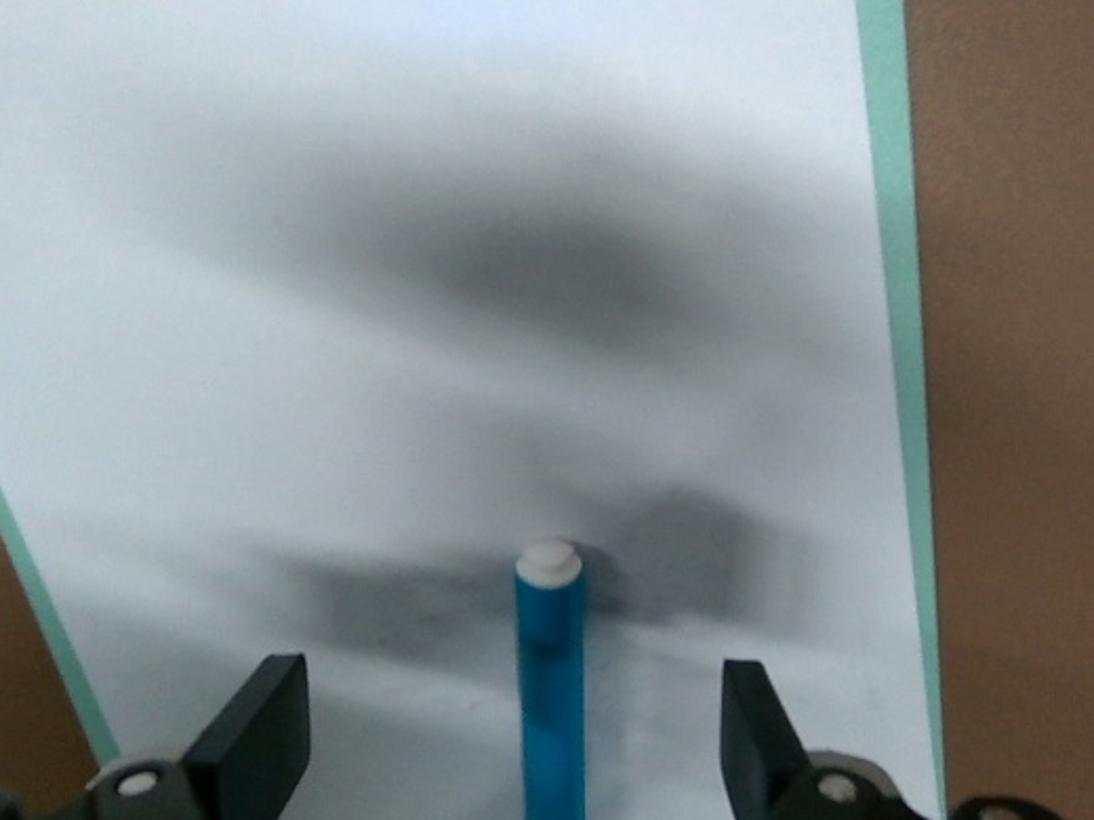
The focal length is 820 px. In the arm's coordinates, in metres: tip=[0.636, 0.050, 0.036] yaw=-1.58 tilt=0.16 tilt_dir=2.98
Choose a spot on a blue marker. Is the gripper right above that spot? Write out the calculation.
Blue marker: pixel (552, 709)
Going straight down, the gripper lands at: (529, 623)
Gap right in the image ≈ 0.005 m
Gap up in the image ≈ -0.025 m
Image right, in the arm's axes = (cos(yaw), sin(yaw)) = (cos(-1.58), sin(-1.58)) = (-0.009, -1.000)
Image up, in the arm's axes = (-sin(yaw), cos(yaw)) = (1.000, -0.009)
Move = gap right * image right + gap up * image up = 0.005 * (-0.009, -1.000) + (-0.025) * (1.000, -0.009) = (-0.025, -0.005) m
New position = tip + move = (0.636, 0.050) + (-0.025, -0.005) = (0.611, 0.045) m
Distance to move = sqrt((-0.025)^2 + (-0.005)^2) = 0.025 m
Lined up (within 0.02 m)? 0.025 >= 0.02, so no
